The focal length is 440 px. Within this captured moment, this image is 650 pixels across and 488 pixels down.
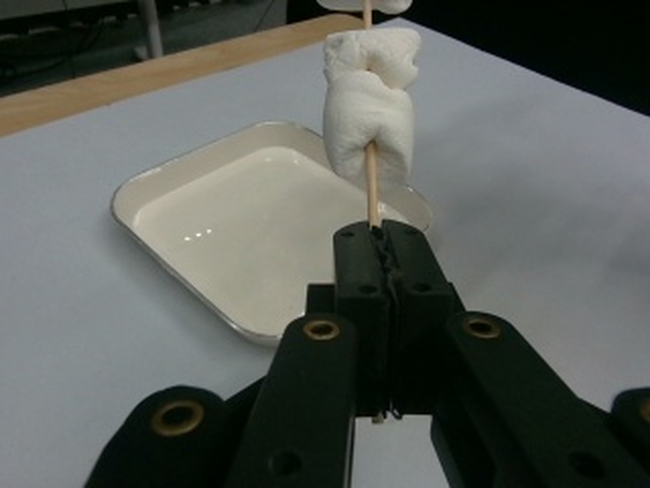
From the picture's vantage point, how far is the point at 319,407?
0.06 metres

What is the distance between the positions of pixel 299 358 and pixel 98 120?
34.3 centimetres

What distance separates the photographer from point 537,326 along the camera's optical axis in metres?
0.24

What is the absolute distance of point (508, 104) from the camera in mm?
431

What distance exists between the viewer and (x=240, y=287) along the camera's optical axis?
0.784 ft

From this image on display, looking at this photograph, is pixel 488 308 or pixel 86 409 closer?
pixel 86 409

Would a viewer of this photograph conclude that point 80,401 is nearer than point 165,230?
Yes

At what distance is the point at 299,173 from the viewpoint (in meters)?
0.32

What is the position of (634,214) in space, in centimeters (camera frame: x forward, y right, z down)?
(32.5, 23.3, -2.2)

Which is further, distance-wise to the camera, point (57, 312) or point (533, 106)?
point (533, 106)

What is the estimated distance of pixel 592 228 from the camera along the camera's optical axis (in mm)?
308

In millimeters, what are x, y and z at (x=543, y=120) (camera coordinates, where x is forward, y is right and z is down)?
(415, 208, -117)

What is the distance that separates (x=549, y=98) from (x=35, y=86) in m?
1.67

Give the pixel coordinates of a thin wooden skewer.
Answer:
(370, 177)

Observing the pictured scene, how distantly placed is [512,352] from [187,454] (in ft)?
0.15

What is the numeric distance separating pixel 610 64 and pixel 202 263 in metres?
0.73

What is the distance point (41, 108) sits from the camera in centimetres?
38.1

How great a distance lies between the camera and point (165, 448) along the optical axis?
0.05 meters
